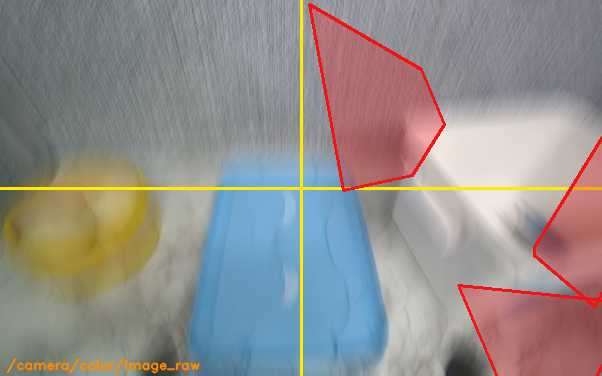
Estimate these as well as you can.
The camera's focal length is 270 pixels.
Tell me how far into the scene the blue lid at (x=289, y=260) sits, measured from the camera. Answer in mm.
404 millimeters.
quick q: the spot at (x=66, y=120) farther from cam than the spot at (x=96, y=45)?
Yes.
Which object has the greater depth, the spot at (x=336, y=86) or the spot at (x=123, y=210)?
The spot at (x=336, y=86).
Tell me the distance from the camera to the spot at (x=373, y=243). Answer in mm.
441 millimeters.
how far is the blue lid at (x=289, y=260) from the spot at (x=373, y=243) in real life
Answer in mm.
143 millimeters.
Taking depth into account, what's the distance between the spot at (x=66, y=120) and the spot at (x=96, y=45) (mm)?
162 millimeters.
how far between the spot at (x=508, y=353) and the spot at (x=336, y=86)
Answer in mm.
489 millimeters.
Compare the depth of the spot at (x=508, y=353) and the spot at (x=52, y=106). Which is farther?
The spot at (x=52, y=106).
